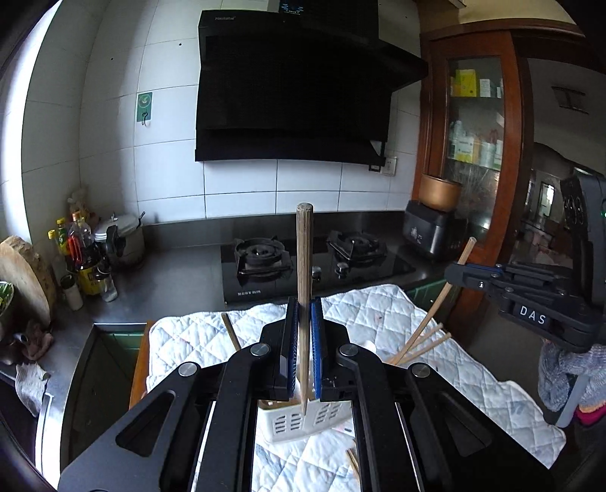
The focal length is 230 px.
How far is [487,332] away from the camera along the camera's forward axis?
44.99 inches

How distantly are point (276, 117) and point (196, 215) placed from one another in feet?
1.792

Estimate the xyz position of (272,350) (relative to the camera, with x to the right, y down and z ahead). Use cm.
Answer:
(-1.3, 4.0, 8.2)

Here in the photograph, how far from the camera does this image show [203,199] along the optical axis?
3.107 ft

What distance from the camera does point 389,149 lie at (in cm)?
115.8

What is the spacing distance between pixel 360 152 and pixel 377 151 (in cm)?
11.2

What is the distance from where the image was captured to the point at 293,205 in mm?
1109

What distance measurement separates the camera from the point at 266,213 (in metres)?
1.076

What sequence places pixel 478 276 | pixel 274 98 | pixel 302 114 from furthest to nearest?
pixel 302 114 > pixel 274 98 > pixel 478 276

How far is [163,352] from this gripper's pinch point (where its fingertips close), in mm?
474

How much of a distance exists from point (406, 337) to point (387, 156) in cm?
99.2

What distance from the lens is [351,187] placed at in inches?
46.19

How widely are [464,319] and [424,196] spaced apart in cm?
70.7

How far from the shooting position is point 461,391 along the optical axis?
1.128 ft

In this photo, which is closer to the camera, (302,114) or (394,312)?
(394,312)

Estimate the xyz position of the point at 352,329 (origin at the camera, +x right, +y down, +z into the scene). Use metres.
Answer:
(0.115, 0.212, 0.547)

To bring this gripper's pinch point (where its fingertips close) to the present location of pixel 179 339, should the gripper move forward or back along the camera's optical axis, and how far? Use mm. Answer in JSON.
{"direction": "forward", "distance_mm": 330}

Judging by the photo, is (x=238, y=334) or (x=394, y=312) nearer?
(x=238, y=334)

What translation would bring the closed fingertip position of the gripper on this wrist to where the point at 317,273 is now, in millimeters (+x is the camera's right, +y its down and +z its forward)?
(41, 63, 674)

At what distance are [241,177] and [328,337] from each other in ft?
3.225

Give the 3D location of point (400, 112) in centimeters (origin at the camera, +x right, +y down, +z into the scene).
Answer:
(53.7, -74.7, 108.9)

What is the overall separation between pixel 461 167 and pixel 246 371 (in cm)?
137.7

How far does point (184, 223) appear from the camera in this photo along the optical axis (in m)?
0.929

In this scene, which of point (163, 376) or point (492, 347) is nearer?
point (163, 376)

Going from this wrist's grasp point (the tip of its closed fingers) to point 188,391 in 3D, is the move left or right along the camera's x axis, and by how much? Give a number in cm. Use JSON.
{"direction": "left", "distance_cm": 3.6}

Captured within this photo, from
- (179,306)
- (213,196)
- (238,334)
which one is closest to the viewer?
(238,334)

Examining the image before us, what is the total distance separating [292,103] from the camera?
82.3cm
